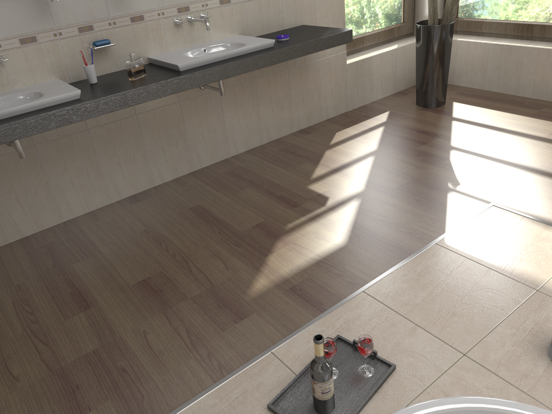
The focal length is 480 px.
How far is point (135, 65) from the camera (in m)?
2.541
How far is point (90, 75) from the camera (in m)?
2.538
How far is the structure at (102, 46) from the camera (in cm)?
265.6
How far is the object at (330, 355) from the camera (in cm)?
165.0
